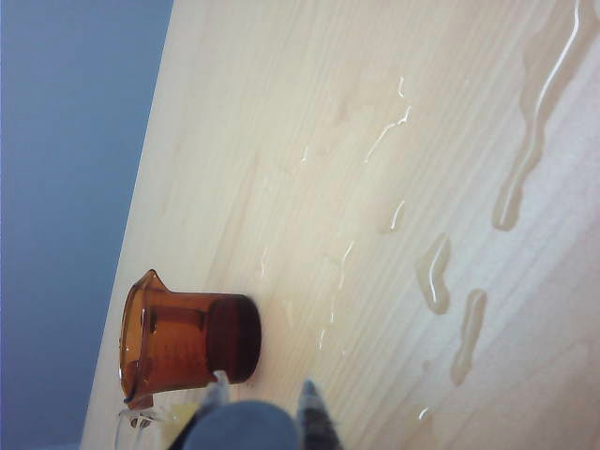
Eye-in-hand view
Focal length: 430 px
(1) delta depth pixel column 220, row 101 vs pixel column 535, row 387? I need it in mm. Roughly is fine. Reply in plain English.
Solution: The gap is 230 millimeters.
(2) delta depth pixel column 83, row 356 vs pixel column 109, row 410? I need it in mm. Roughly is fine. Reply in plain English.
Solution: The gap is 134 millimeters.
(3) delta depth pixel column 98, row 33 vs pixel column 572, row 404? I need it in mm. Roughly is fine. Reply in plain English.
Solution: The gap is 418 millimeters.
(4) If I'm looking through this camera, how far away is pixel column 523, row 136? I need it in mm. Roughly is fine. Reply in plain English.
Solution: Around 115 millimeters.
